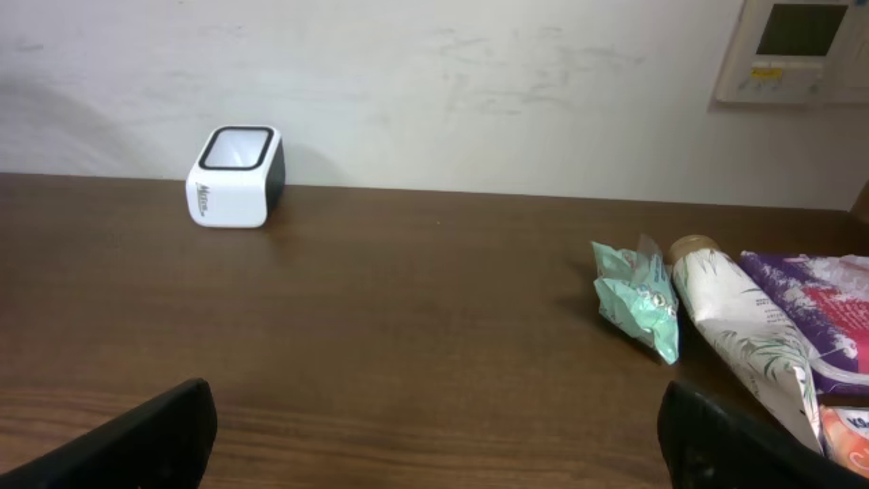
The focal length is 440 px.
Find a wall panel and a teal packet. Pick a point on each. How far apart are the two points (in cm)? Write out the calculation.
Wall panel: pixel (799, 48), depth ≈ 51.9 cm
Teal packet: pixel (636, 296), depth ≈ 34.8 cm
Difference in the image plane ≈ 38.8 cm
Depth difference = 51.9 - 34.8 = 17.1 cm
Distance = √(difference in the image plane² + depth difference²) = √(38.8² + 17.1²) = 42.4 cm
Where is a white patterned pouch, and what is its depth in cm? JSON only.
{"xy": [740, 333], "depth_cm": 32.5}
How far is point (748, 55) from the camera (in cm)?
52.5
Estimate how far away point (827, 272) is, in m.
0.37
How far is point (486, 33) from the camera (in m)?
0.53
